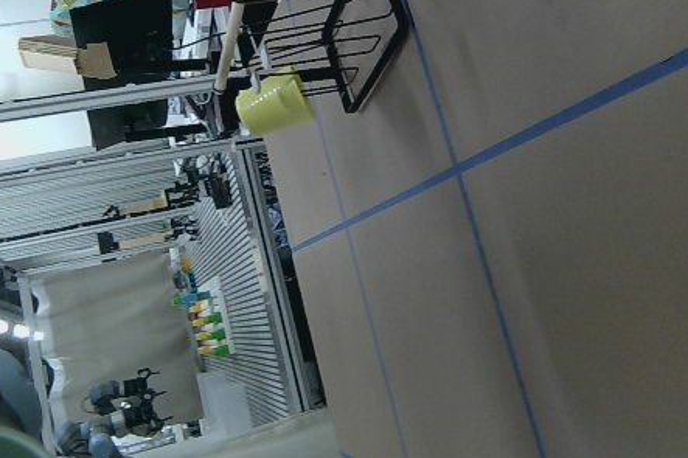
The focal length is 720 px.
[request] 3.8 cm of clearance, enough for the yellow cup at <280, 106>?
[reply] No
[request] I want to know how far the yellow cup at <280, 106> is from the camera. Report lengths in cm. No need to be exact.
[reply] Looks like 88 cm.
